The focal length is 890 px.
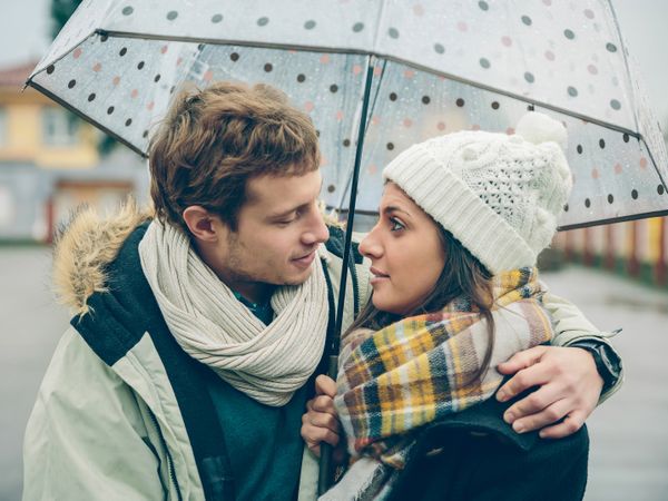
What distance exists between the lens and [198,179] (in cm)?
232

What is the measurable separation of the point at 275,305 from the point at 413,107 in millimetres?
1043

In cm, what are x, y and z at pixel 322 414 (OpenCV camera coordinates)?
(-3, 41, 222)

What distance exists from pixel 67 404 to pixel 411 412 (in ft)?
2.64

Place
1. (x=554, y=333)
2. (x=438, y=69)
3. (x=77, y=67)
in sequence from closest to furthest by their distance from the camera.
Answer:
(x=438, y=69) < (x=554, y=333) < (x=77, y=67)

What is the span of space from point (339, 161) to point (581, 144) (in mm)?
829

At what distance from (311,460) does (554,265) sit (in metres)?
20.2

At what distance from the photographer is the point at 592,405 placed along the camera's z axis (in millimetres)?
2119

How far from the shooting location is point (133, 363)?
2.12 metres

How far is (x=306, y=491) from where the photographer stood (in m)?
2.22

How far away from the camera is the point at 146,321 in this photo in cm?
218

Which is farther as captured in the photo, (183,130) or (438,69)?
(183,130)

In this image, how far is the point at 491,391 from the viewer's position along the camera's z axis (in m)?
2.04

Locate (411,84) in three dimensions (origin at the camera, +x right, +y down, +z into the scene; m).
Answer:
(0.27, -0.58, 3.10)

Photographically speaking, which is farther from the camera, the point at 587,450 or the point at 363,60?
the point at 363,60

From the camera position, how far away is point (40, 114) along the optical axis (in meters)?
39.3

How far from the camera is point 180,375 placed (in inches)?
84.7

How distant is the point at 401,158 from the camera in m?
2.27

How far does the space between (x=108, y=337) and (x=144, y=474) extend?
0.34 metres

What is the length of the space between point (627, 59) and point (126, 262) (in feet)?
4.58

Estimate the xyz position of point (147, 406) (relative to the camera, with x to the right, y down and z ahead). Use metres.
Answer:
(-0.45, 0.38, 2.14)

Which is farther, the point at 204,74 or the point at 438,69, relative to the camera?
the point at 204,74

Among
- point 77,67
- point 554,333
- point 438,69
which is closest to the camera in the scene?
point 438,69
